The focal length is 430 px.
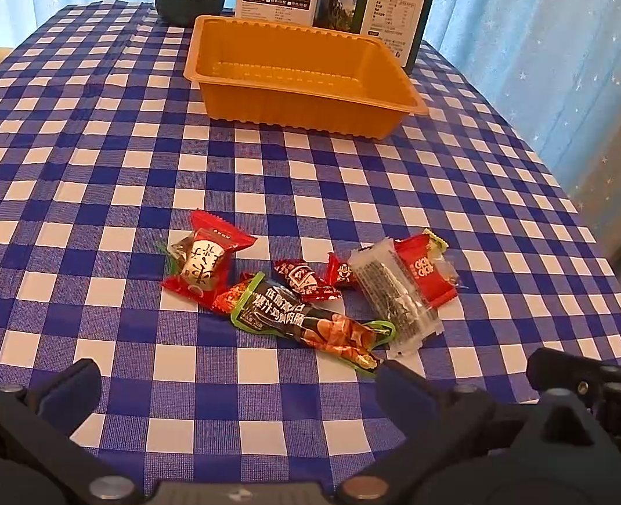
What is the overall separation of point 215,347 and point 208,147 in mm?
235

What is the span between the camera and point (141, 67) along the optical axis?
1.735 feet

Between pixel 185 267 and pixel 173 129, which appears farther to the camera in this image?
pixel 173 129

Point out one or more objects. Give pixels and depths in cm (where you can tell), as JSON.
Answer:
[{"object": "blue checked tablecloth", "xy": [31, 216], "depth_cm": 32.2}, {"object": "red pack", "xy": [208, 260], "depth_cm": 29.7}, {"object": "orange tray", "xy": [303, 71], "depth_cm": 60.0}, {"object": "clear pack", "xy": [393, 300]}, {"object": "long green-edged pack", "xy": [309, 324], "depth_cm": 29.7}]

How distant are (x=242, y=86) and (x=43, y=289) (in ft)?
0.899

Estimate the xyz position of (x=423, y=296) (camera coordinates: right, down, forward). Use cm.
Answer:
(9.0, 3.4, 33.4)

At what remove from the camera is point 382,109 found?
1.524 feet

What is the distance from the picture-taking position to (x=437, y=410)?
9.7cm

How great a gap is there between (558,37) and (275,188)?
2.960ft

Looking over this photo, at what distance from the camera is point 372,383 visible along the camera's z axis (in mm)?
300

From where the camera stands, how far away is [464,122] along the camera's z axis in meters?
0.614

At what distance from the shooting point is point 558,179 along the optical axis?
3.870 ft

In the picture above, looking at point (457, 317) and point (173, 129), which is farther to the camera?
point (173, 129)

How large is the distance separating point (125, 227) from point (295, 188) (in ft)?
0.555

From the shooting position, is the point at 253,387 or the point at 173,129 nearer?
the point at 253,387

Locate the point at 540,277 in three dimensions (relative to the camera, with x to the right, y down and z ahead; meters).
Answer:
(0.252, 0.026, 0.424)

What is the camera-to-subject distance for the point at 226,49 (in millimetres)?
559

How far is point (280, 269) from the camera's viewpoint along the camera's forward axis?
0.339 metres
